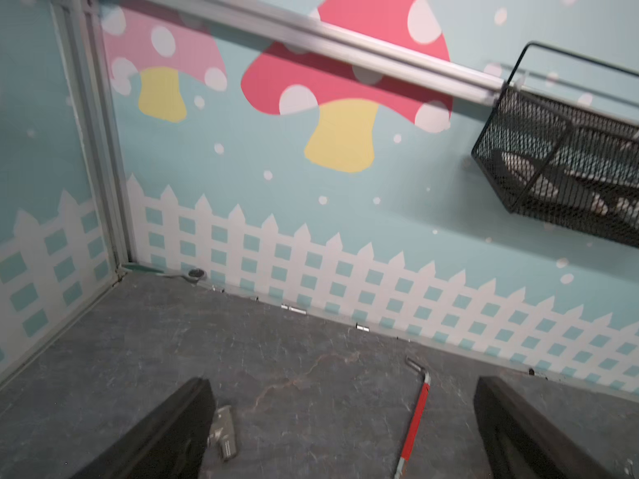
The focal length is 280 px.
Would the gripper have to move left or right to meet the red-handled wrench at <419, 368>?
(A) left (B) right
B
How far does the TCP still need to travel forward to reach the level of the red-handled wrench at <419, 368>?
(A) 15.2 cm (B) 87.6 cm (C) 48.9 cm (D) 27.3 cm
D
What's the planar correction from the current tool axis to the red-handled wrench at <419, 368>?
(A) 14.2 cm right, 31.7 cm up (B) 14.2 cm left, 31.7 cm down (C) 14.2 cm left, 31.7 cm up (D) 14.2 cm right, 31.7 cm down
D
